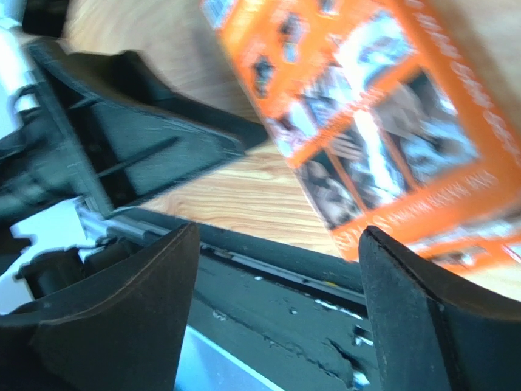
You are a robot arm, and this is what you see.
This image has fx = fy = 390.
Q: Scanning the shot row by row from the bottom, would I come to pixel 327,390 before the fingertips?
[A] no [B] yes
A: B
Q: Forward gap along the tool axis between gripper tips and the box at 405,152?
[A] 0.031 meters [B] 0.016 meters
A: A
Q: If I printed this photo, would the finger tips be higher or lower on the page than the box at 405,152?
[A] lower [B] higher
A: A
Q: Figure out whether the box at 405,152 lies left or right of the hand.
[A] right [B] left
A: A
